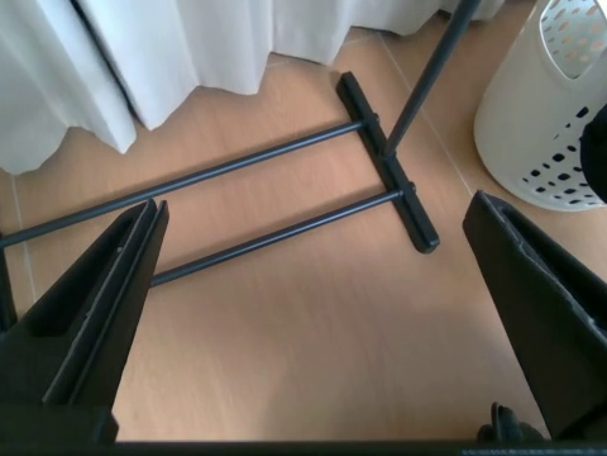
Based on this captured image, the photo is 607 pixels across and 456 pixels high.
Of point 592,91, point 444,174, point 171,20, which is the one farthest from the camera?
point 444,174

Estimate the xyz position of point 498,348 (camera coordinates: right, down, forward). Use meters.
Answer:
(0.339, 0.210, 0.734)

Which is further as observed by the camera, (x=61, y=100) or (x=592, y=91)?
(x=61, y=100)

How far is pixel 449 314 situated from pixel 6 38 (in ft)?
2.71

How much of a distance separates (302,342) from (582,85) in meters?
0.55

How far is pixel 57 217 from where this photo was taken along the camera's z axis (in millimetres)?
753

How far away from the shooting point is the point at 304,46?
841 millimetres

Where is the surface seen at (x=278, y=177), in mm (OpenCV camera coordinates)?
(-50, -99, 814)

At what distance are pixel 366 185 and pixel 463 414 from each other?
0.44 meters

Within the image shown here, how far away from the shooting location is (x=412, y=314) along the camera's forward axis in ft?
2.44

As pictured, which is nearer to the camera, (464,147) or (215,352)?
(215,352)

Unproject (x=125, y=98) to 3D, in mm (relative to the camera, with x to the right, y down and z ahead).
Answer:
(-325, -237, 739)

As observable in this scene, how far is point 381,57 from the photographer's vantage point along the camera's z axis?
0.93 meters

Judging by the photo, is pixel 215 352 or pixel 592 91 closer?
pixel 592 91

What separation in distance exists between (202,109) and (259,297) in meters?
0.41

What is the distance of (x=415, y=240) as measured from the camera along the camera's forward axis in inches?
30.67

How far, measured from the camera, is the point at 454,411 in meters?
0.69

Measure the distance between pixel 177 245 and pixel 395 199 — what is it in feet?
1.37

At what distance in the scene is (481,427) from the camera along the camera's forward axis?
68.9cm

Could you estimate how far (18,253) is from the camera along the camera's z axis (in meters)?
0.72

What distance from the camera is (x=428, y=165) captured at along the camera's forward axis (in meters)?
0.85

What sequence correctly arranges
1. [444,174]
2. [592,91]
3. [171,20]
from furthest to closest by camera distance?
[444,174], [171,20], [592,91]

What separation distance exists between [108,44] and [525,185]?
749 millimetres
